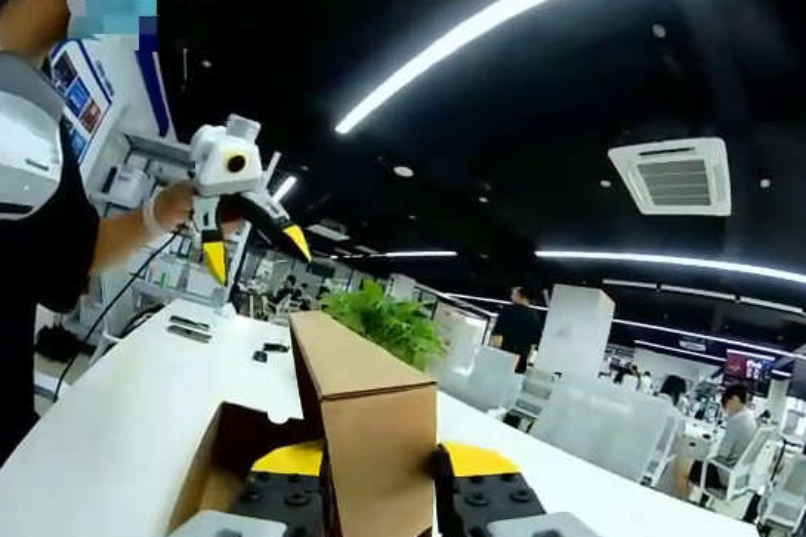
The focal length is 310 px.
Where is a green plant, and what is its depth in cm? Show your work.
Pixel: (397, 324)
Edges: (345, 291), (445, 351)
Span in the image = sqrt((445 - 345)^2 + (351 - 291)^2) = 117 px
True span ≈ 31.5 cm
Depth = focal length * true span / span in the image = 310 * 31.5 / 117 = 83.5 cm
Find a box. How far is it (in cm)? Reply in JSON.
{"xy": [364, 401], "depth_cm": 9.8}
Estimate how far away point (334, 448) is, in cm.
9.7
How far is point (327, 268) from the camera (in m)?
5.258
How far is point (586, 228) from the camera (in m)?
2.951
